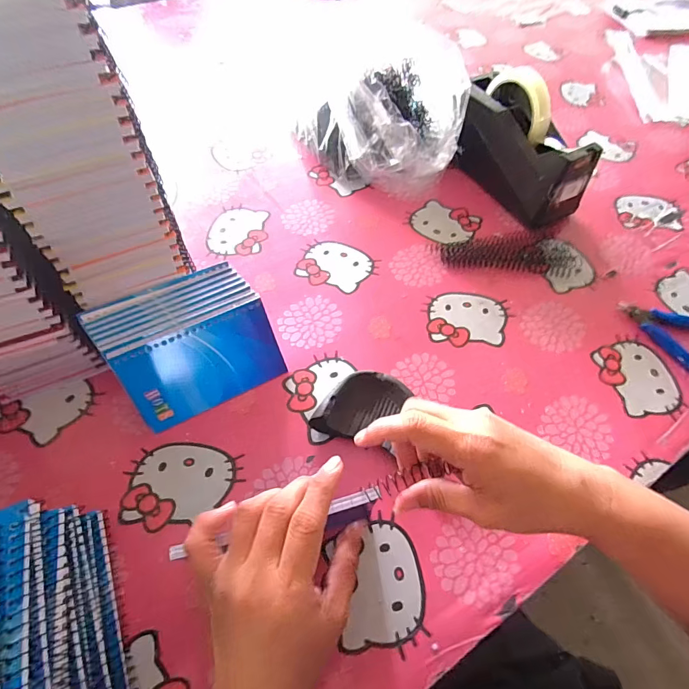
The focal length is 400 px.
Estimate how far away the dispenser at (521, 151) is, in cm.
49.7
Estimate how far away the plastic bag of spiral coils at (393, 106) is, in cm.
51.8
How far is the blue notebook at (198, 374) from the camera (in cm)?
35.7
